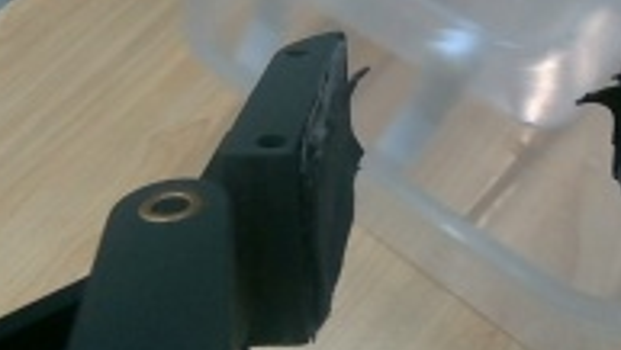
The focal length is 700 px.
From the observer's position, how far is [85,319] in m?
0.064

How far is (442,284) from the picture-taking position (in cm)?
26.0

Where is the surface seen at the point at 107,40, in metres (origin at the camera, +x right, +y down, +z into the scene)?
(-0.107, -0.074, 0.395)

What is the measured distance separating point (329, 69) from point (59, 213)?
274 mm

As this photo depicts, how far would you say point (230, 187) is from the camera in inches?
3.16

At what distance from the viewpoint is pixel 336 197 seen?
92 millimetres

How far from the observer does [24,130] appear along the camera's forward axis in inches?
14.98

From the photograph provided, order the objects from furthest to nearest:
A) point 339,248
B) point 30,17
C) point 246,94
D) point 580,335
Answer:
point 30,17
point 246,94
point 580,335
point 339,248

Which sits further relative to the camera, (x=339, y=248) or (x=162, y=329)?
(x=339, y=248)

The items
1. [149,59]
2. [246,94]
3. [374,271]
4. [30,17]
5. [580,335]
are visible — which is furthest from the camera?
[30,17]

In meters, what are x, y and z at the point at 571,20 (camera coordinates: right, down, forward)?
(0.116, -0.069, 0.294)

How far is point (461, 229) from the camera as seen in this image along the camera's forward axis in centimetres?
26.8

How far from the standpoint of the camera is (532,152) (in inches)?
10.68

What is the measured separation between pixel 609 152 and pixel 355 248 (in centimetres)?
10.7

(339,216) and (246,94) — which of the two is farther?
(246,94)

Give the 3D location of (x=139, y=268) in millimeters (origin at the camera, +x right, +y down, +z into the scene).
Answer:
(-15, 8, 69)

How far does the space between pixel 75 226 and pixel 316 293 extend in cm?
27.2

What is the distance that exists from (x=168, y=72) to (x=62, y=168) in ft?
0.219

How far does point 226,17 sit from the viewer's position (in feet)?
1.220

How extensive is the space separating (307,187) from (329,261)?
0.014 metres

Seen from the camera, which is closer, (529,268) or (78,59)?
(529,268)

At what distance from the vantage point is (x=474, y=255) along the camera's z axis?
26.1 cm

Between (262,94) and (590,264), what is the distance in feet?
0.623
